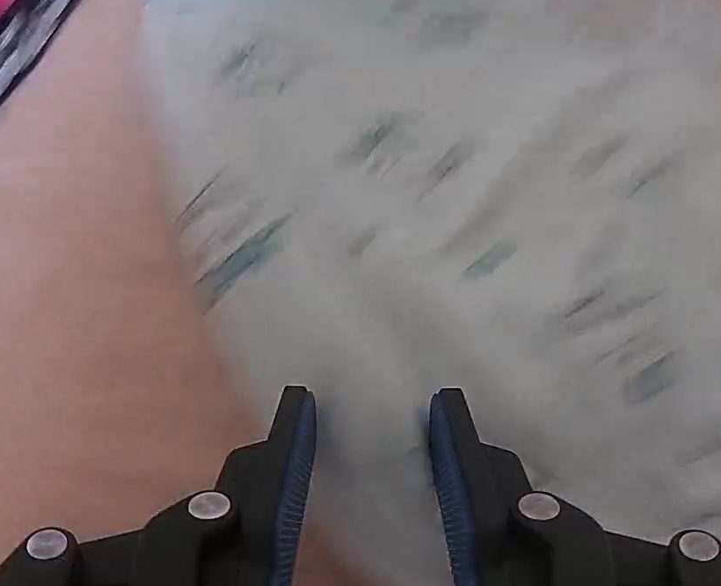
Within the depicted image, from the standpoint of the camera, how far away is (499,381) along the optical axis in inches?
5.71

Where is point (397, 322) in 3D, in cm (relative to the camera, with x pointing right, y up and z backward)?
(1.1, -0.8, -15.6)

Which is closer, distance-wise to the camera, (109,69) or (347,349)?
(347,349)

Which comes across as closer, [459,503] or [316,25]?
[459,503]

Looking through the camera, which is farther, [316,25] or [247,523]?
[316,25]

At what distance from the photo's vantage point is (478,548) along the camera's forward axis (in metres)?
0.074

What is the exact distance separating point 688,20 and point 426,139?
0.745ft

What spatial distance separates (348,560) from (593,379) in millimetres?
84

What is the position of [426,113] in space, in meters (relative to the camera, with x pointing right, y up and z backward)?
(0.025, 0.069, -0.204)

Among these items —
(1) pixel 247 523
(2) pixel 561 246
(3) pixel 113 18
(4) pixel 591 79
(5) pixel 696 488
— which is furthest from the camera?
(3) pixel 113 18

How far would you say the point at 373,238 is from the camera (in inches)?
6.77

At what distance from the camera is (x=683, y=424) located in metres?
0.142

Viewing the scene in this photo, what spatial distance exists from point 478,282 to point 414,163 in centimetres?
5.4

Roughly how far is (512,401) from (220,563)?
95mm

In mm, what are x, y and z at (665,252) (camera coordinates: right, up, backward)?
(108, 13, -171)

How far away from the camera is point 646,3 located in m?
0.274

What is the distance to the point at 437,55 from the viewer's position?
22.6cm

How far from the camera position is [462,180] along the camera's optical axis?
7.27 inches

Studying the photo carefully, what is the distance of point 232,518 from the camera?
0.076m

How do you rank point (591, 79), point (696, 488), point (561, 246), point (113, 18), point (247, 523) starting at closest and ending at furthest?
1. point (247, 523)
2. point (696, 488)
3. point (561, 246)
4. point (591, 79)
5. point (113, 18)

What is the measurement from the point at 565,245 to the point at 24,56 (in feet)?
0.905

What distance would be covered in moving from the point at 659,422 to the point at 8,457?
194mm

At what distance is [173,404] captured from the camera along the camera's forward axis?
0.145m
